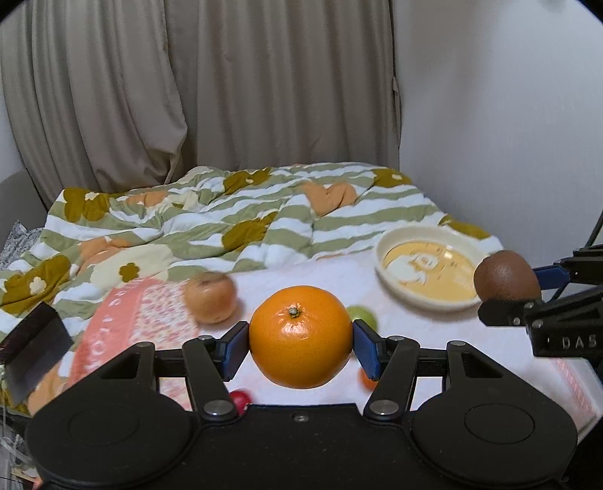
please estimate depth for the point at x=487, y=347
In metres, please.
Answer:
0.292m.
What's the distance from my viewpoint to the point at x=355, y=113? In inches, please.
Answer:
53.1in.
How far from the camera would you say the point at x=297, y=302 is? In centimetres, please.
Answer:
13.6cm.
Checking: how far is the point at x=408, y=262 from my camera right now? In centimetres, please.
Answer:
42.7cm.
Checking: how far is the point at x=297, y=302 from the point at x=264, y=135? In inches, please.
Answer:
55.4in.
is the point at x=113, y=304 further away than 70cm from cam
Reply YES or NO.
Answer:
NO.
